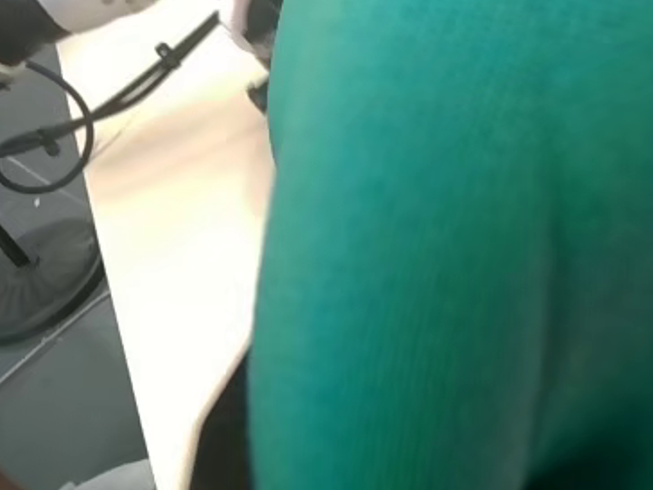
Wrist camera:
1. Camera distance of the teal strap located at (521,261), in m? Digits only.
0.054
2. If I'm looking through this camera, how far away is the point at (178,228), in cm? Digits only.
40.1
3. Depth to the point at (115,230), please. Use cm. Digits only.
41.8
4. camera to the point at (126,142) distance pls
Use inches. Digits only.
19.3
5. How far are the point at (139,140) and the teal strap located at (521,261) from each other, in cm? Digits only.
46.2
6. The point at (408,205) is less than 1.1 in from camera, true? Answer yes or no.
No.
